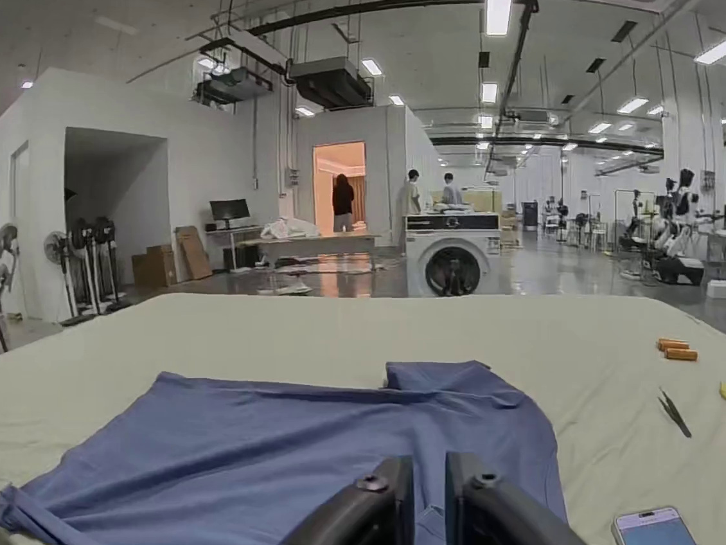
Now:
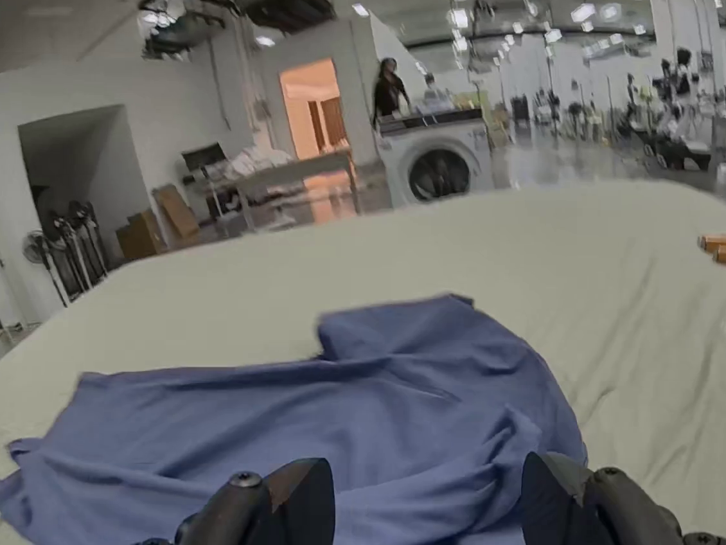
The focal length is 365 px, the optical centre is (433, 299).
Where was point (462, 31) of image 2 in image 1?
[486, 133]
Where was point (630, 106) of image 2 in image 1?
[633, 220]
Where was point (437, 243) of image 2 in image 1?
[459, 328]
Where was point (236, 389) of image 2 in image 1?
[322, 401]
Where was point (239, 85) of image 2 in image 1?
[275, 149]
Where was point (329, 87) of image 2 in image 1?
[357, 167]
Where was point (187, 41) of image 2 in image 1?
[235, 95]
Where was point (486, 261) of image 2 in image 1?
[496, 345]
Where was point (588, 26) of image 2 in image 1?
[603, 138]
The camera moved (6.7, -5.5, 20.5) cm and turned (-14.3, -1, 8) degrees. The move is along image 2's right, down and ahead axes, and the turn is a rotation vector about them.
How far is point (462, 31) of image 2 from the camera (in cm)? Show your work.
Match in image 1: (486, 133)
Lens distortion: too large to triangulate
Estimated depth ≈ 649.4 cm
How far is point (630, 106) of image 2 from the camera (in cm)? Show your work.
Match in image 1: (633, 220)
Lens distortion: too large to triangulate
Estimated depth ≈ 654.3 cm
